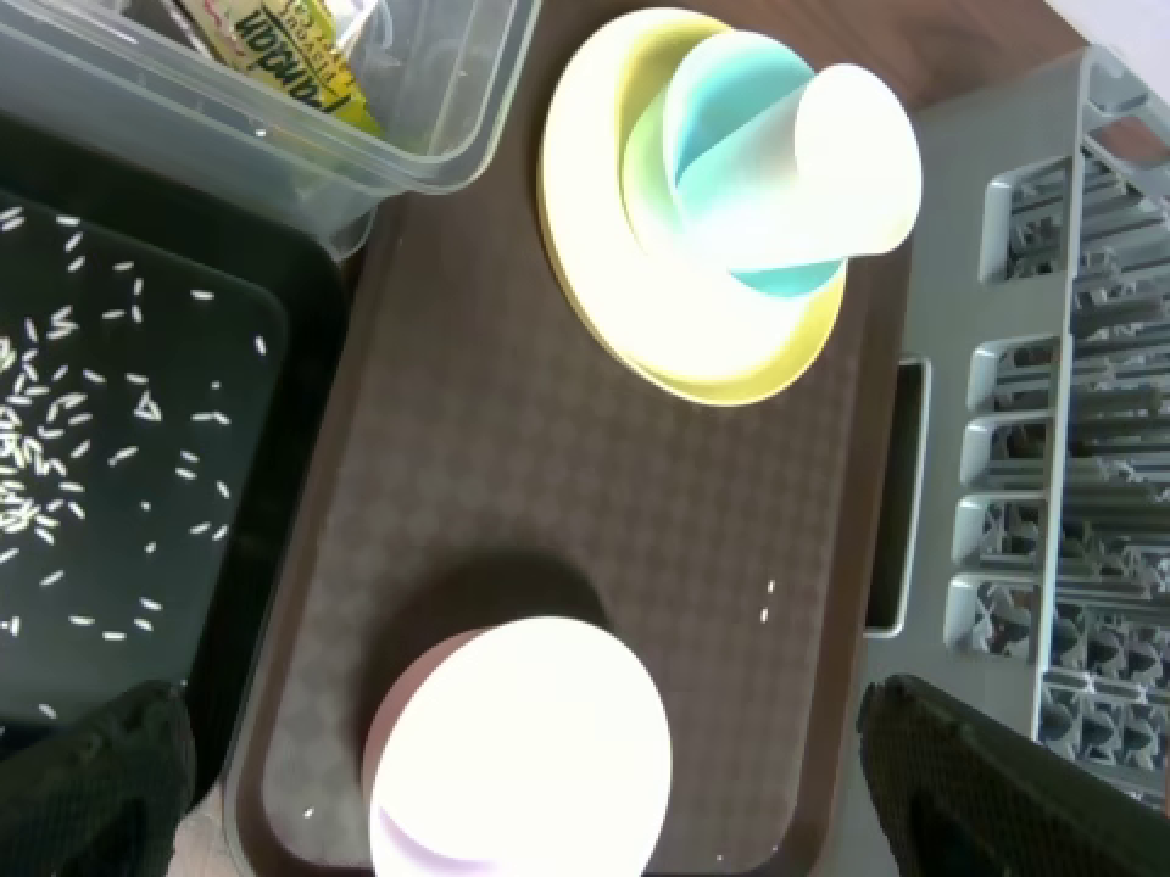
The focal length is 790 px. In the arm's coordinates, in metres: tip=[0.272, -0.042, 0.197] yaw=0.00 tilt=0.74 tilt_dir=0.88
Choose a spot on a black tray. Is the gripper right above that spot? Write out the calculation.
Black tray: pixel (235, 317)
Where the gripper would land: (216, 582)
Gap right in the image: about 0.002 m
Gap up in the image: about 0.092 m
Image right, in the arm's axes = (cos(yaw), sin(yaw)) = (cos(0.00), sin(0.00)) = (1.000, 0.000)
Image up, in the arm's axes = (-sin(yaw), cos(yaw)) = (0.000, 1.000)
Move = gap right * image right + gap up * image up = 0.002 * (1.000, 0.000) + 0.092 * (0.000, 1.000) = (0.002, 0.092) m
Goal = tip + move = (0.272, -0.042) + (0.002, 0.092) = (0.274, 0.050) m
Length of the move = sqrt(0.002^2 + 0.092^2) = 0.092 m
Lined up (within 0.02 m)? 0.092 >= 0.02, so no
